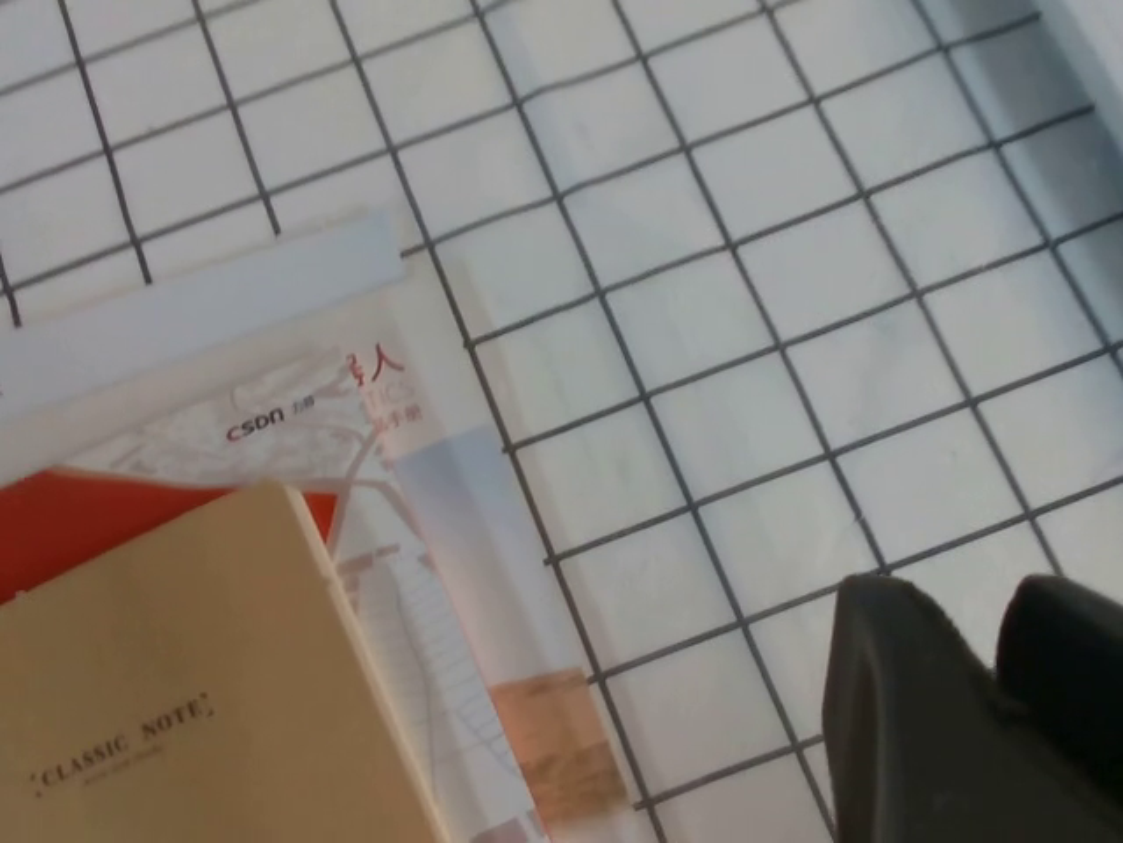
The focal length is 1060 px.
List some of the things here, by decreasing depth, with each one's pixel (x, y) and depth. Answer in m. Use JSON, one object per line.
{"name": "red and white magazine", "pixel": [381, 422], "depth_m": 0.342}
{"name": "brown notebook", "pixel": [207, 677], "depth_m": 0.300}

